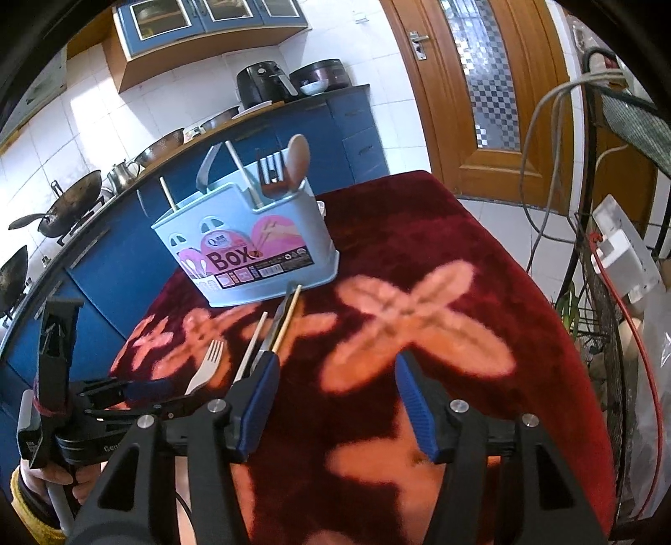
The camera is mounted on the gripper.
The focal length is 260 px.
Estimate how far the spot at pixel (486, 251) lies from the spot at pixel (391, 339) in the physical scene. I get 14.8 cm.
Camera-to-spot at pixel (326, 502) range? The camera is 11.5 cm from the spot at pixel (326, 502).
Looking at this photo, is the spot at pixel (391, 339) or the spot at pixel (189, 201) farther from where the picture was taken? The spot at pixel (189, 201).
I'd like to know which is nearer the camera: the spot at pixel (384, 76) or the spot at pixel (486, 251). Looks like the spot at pixel (486, 251).
